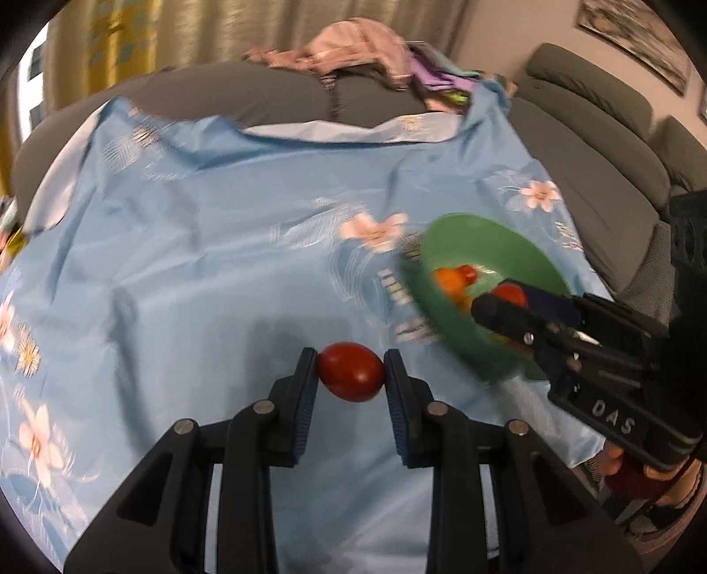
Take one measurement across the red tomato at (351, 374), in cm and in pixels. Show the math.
Actual size: about 2.6 cm
Edges: (351, 342), (351, 402)
Size in pixels = 402 - 342 = 60 px
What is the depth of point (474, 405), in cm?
19.7
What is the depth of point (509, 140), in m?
0.605
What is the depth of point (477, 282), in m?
0.334
